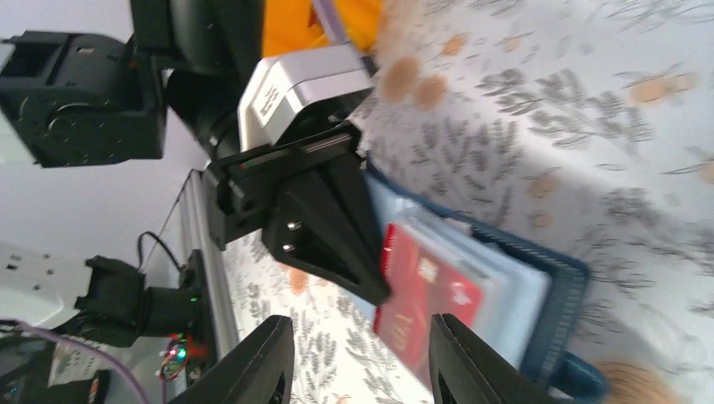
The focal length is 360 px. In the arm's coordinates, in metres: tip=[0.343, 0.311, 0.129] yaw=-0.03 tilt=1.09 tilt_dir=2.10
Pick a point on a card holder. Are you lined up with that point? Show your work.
Card holder: at (551, 366)
Where the gripper would land if lowered vertically: (499, 342)
Error right in the image ≈ 0.013 m
Error up in the image ≈ -0.009 m
Image right, in the arm's axes = (cos(yaw), sin(yaw)) = (cos(-0.03), sin(-0.03)) = (1.000, -0.030)
Image up, in the arm's axes = (-sin(yaw), cos(yaw)) = (0.030, 1.000)
Move = error right × image right + error up × image up = 0.013 × (1.000, -0.030) + (-0.009) × (0.030, 1.000) = (0.013, -0.009) m
New position = tip + move = (0.343, 0.311) + (0.013, -0.009) = (0.356, 0.302) m
Distance to move = √(0.013² + (-0.009)²) = 0.016 m
Lined up (within 0.02 m)? 0.016 < 0.02, so yes
